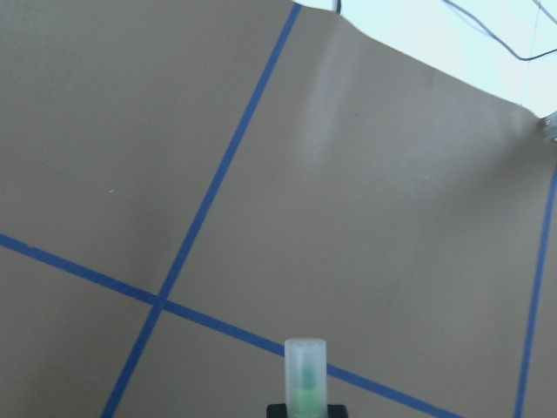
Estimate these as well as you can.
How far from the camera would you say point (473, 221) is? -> 48.9 cm
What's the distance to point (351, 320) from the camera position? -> 42.7 cm
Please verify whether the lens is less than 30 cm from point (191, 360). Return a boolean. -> False
